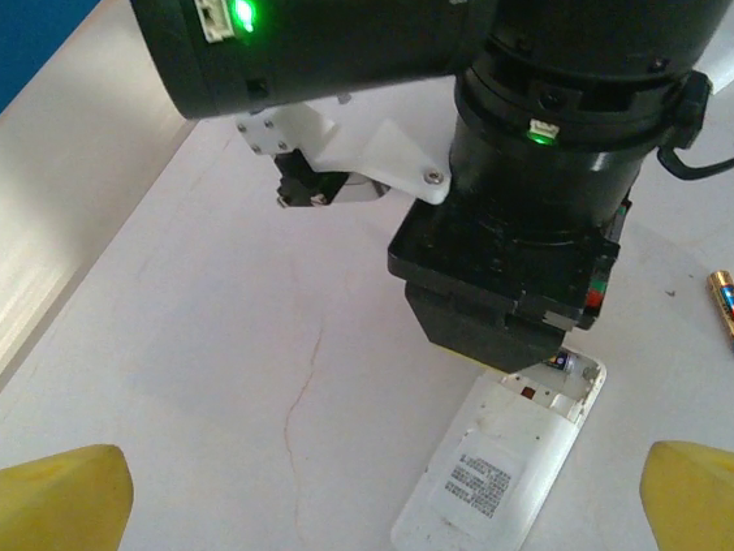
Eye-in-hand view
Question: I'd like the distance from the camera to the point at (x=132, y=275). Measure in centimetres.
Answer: It's about 45.6 centimetres away.

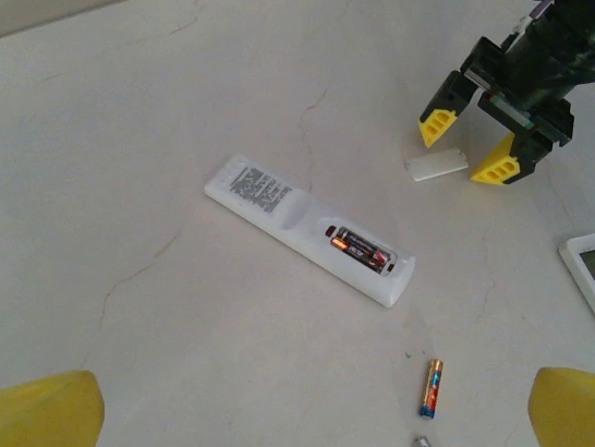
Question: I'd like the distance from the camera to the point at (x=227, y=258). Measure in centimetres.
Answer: It's about 34.3 centimetres away.

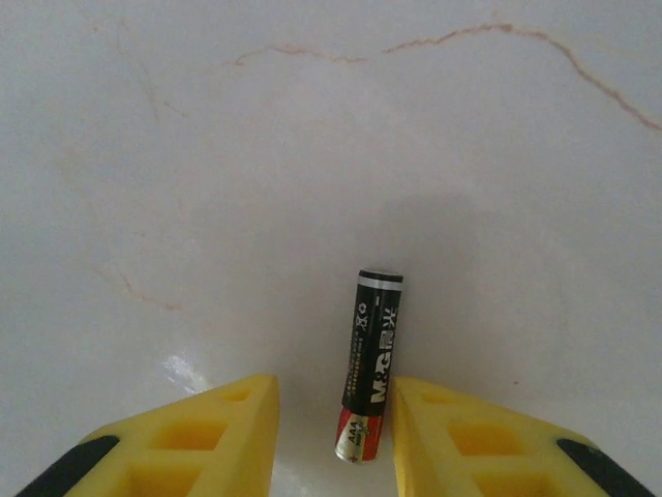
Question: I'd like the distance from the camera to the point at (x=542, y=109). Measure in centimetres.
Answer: It's about 8.7 centimetres away.

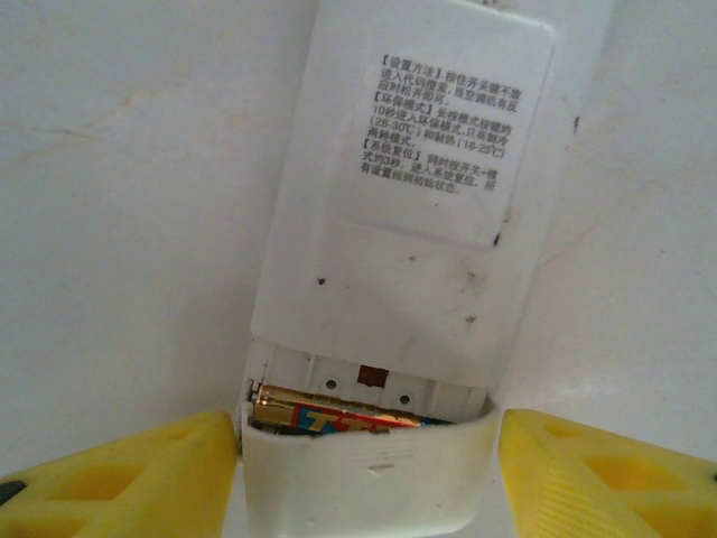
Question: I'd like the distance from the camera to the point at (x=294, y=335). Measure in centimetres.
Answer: It's about 8.5 centimetres away.

